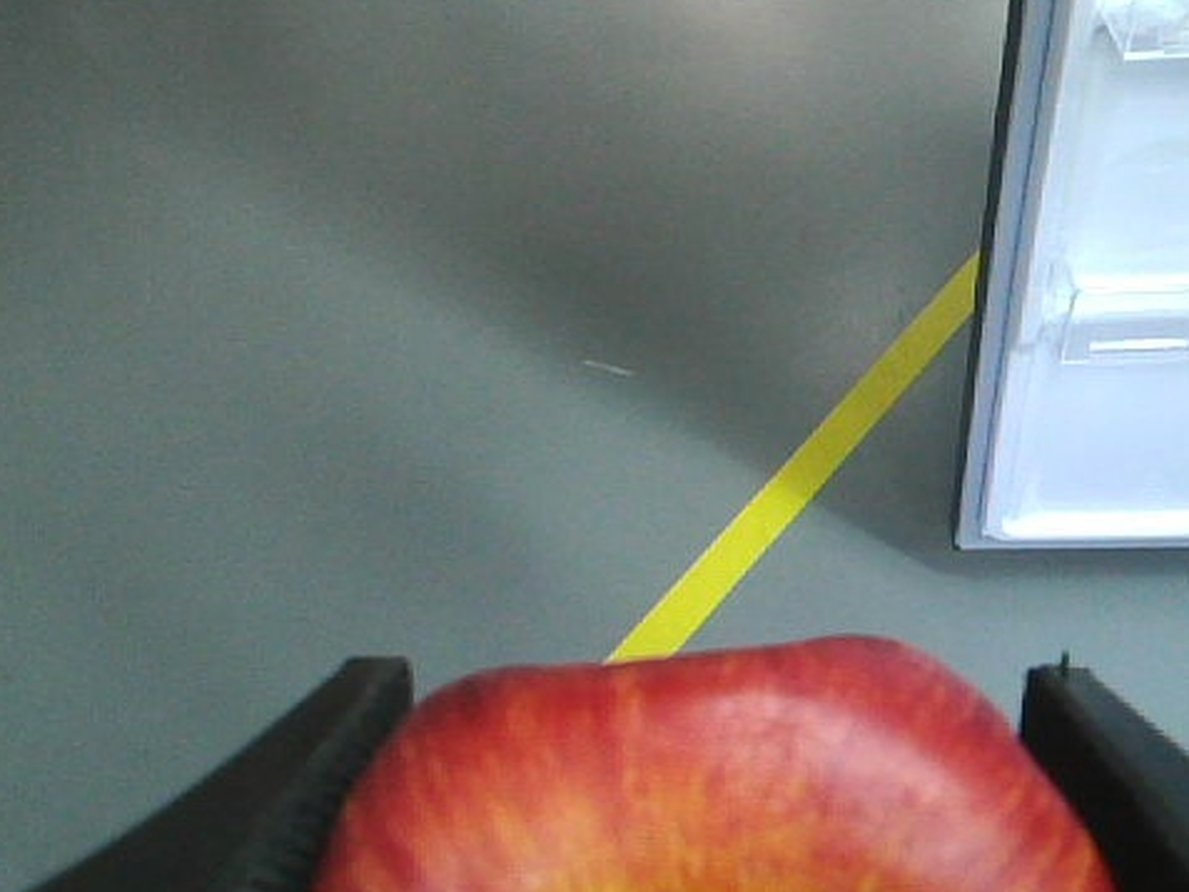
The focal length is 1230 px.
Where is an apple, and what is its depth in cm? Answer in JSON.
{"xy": [778, 863], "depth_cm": 9.0}
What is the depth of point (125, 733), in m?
1.290
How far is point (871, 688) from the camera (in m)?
0.097
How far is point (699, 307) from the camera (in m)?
1.635
